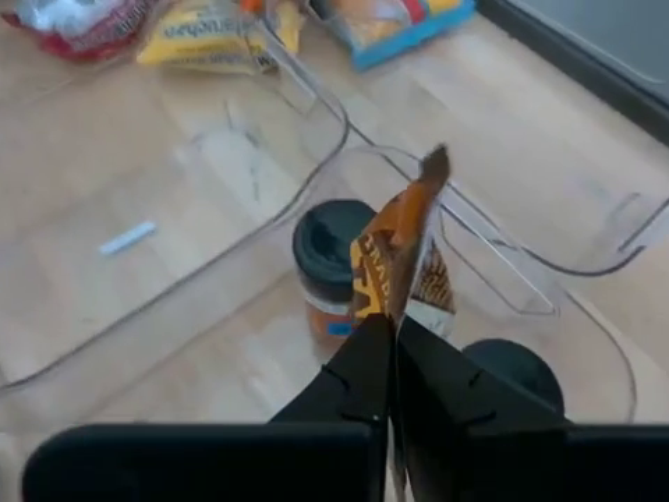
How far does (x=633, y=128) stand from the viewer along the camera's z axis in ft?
1.175

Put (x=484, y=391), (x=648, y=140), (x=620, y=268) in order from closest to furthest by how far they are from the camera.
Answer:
(x=484, y=391)
(x=620, y=268)
(x=648, y=140)

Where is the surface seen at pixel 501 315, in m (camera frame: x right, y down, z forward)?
(0.108, 0.042, 0.289)

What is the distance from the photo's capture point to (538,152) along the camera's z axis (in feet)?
1.143

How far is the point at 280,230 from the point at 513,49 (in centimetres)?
27.3

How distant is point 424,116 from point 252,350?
230mm

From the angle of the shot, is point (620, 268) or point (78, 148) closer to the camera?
point (620, 268)

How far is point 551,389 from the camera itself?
0.158m

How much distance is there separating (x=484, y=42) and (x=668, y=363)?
0.301 m

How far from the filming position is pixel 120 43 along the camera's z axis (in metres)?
0.399

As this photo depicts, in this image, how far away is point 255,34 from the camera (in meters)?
0.366

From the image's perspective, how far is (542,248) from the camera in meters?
0.310

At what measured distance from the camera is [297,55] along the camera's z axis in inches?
15.71

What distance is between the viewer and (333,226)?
20.3 cm

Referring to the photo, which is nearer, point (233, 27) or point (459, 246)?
point (459, 246)

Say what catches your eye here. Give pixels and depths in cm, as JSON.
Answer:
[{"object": "brown jar", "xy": [332, 265], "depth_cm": 19.4}]

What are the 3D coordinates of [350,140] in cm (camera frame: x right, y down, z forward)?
(1.3, -8.8, 35.9)

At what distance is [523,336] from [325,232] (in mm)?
161
